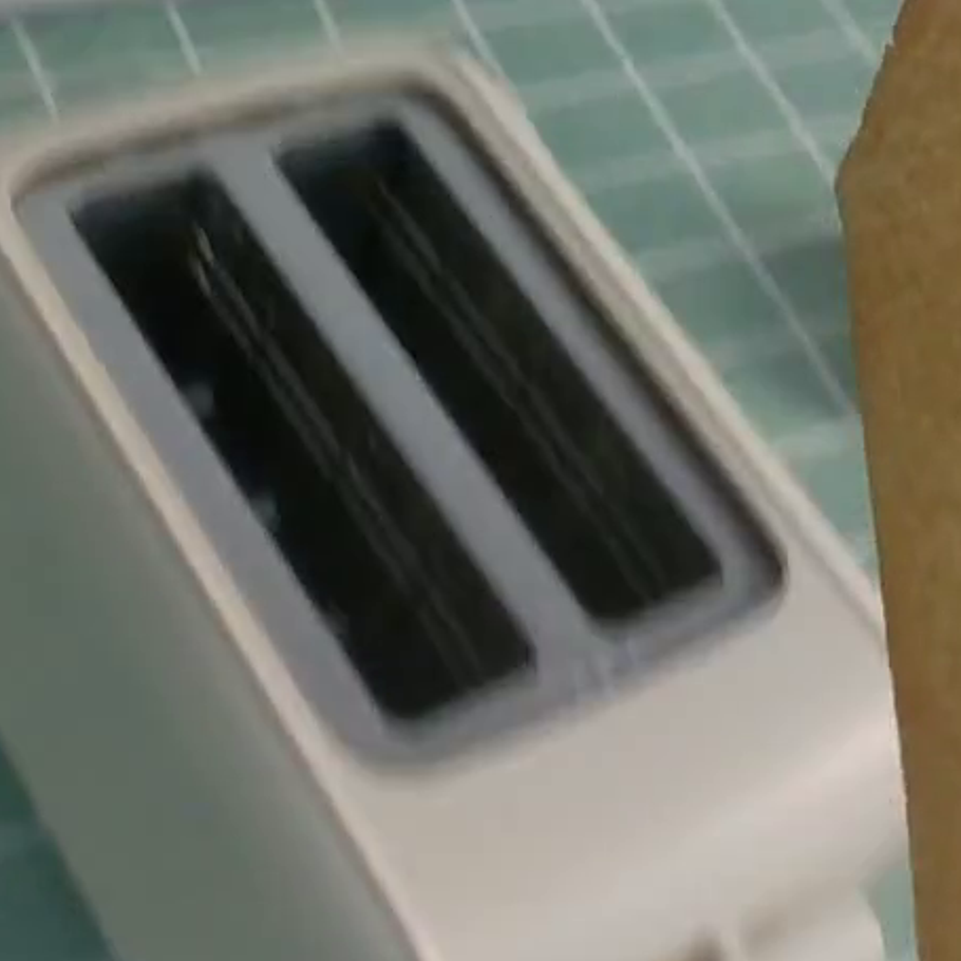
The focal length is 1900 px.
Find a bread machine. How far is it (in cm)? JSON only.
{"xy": [70, 617], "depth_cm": 36.5}
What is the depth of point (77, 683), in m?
0.38
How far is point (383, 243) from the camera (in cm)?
42.3
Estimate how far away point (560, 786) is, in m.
0.33
